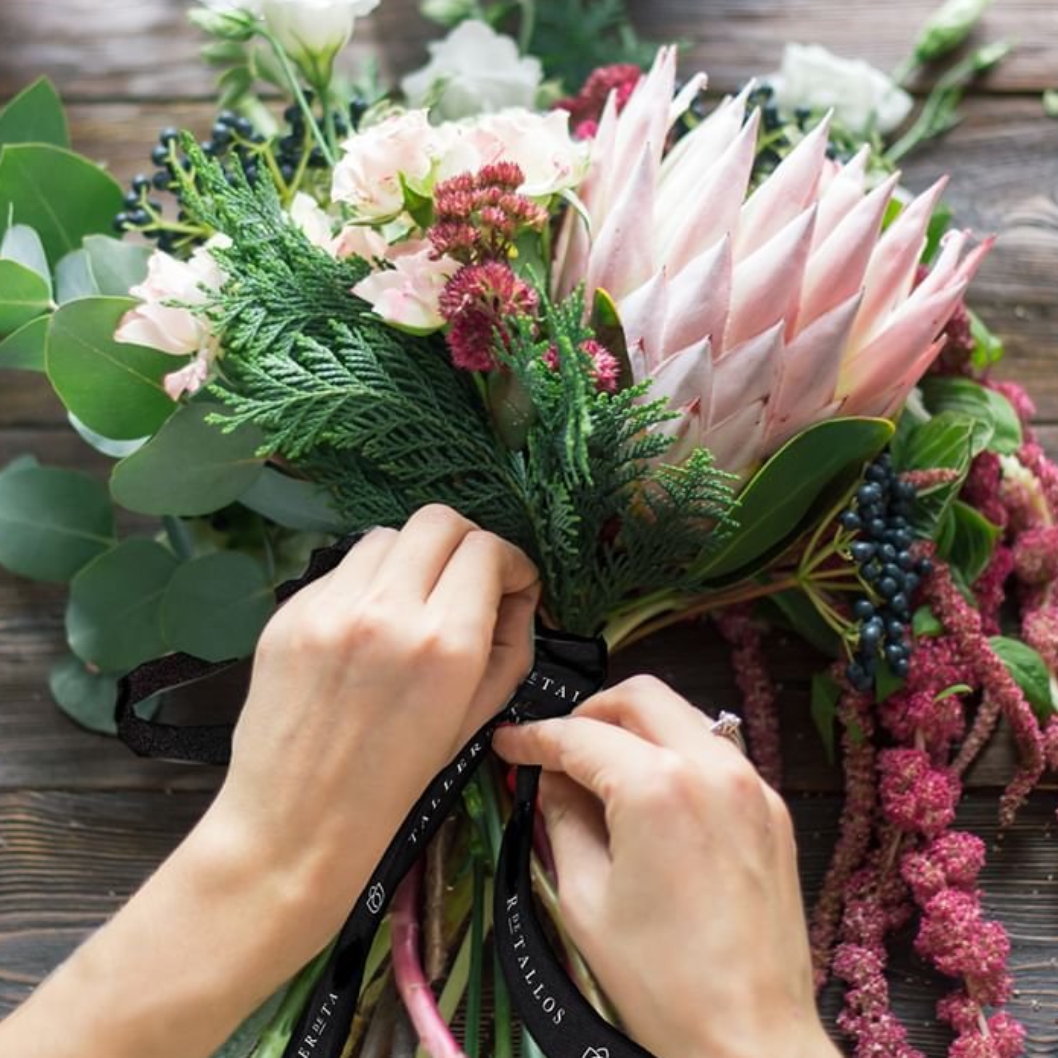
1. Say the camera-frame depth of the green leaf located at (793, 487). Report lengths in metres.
0.696 metres
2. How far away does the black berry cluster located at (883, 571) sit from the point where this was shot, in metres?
0.704 metres
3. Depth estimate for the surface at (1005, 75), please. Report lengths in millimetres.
899 millimetres
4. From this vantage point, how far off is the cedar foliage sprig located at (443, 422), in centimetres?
67.2 centimetres
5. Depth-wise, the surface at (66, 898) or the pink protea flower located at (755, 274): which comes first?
the pink protea flower located at (755, 274)
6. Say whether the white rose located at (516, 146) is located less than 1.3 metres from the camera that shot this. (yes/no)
yes
